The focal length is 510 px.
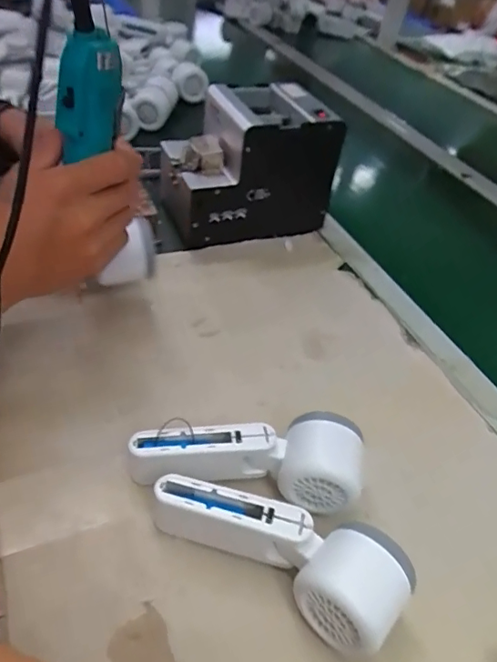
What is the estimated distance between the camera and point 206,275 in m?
0.568

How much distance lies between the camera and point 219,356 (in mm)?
483

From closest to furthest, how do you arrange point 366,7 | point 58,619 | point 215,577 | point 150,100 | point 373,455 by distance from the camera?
1. point 58,619
2. point 215,577
3. point 373,455
4. point 150,100
5. point 366,7

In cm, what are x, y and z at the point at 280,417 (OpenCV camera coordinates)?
(2.8, 7.7, 45.2)

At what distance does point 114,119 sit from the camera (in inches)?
15.06

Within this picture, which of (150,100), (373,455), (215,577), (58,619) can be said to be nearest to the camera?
(58,619)

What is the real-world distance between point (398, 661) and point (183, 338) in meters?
0.303

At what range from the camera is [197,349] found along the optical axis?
1.588 ft

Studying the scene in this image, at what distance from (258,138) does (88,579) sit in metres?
0.424

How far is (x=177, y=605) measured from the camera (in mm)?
322

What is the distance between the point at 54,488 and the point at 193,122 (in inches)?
24.41

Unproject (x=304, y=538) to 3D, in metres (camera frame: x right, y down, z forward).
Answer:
(0.035, 0.130, 0.322)

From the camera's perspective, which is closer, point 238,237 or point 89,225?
point 89,225

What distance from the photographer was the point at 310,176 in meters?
0.593

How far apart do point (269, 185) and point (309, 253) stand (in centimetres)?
9.9

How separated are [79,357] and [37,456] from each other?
4.04 inches

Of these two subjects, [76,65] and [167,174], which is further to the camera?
[167,174]

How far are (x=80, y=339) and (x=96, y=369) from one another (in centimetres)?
4.4

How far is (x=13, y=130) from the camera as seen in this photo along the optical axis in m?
0.522

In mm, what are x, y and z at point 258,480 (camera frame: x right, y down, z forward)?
(7, 113, 388)

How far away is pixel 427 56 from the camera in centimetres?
128.3

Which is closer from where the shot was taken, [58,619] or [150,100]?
[58,619]

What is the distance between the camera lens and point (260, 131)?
20.61 inches
